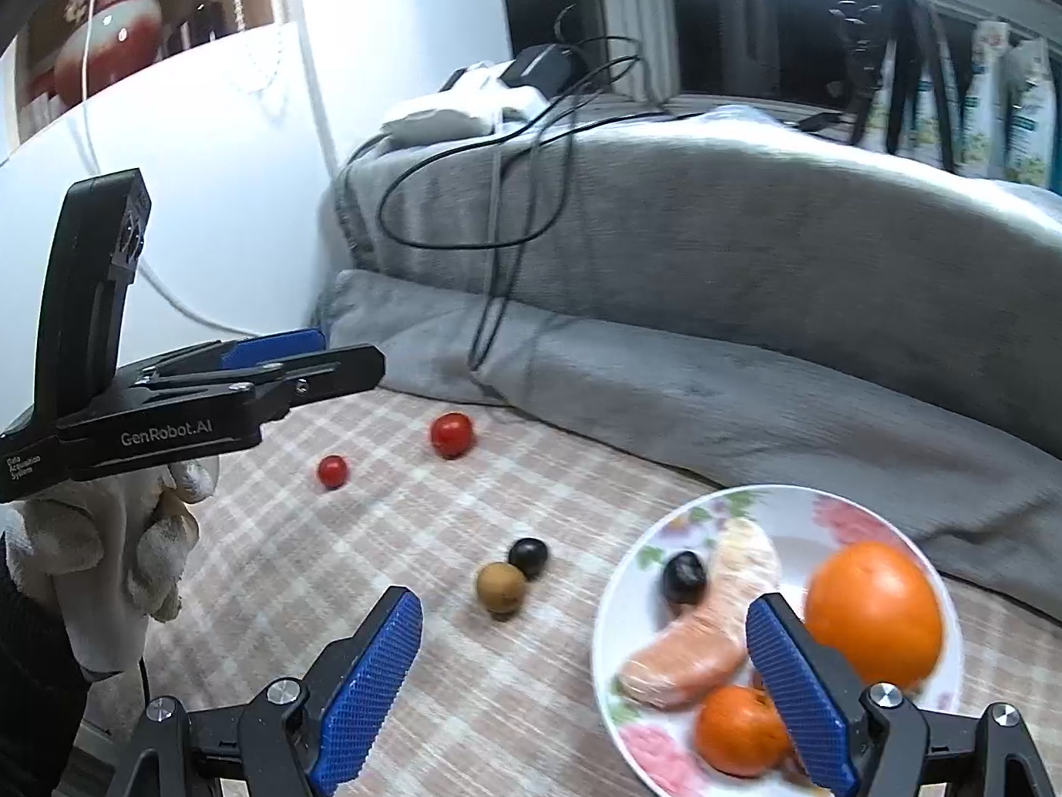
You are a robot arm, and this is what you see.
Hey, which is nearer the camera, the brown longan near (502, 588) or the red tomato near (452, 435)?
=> The nearer one is the brown longan.
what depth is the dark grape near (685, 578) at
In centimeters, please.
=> The camera is 21 cm from the dark grape near (685, 578).
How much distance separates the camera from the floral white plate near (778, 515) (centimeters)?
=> Maybe 24 cm.
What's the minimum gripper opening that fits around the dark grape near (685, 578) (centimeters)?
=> Approximately 2 cm.
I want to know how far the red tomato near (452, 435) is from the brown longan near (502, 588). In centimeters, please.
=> About 14 cm.
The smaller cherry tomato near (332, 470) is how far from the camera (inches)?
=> That's 13 in.
